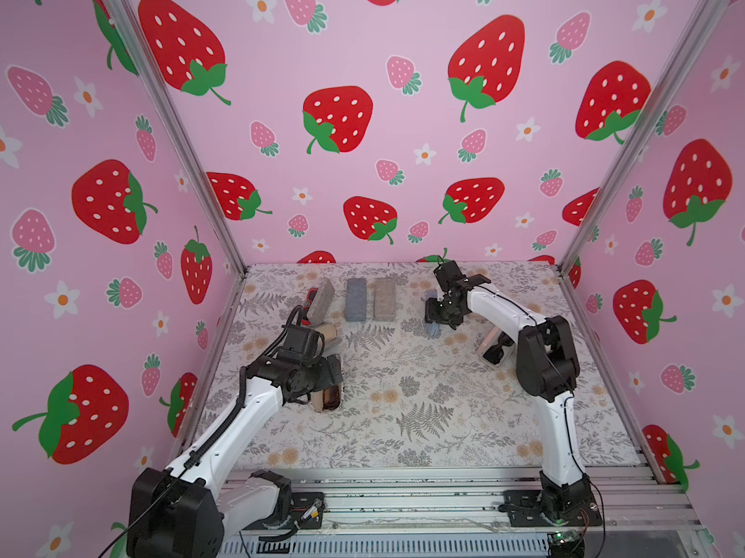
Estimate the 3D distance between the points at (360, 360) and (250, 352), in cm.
33.3
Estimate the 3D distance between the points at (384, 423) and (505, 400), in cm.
33.4
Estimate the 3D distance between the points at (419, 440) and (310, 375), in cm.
34.8
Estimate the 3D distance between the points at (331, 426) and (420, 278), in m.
0.584
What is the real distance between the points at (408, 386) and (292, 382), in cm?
43.7
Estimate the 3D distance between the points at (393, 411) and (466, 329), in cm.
35.3
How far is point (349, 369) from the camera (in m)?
0.978
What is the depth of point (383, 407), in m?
0.910
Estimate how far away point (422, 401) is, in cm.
91.7
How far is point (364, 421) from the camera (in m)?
0.886
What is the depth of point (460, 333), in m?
1.064
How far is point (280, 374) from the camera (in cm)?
57.3
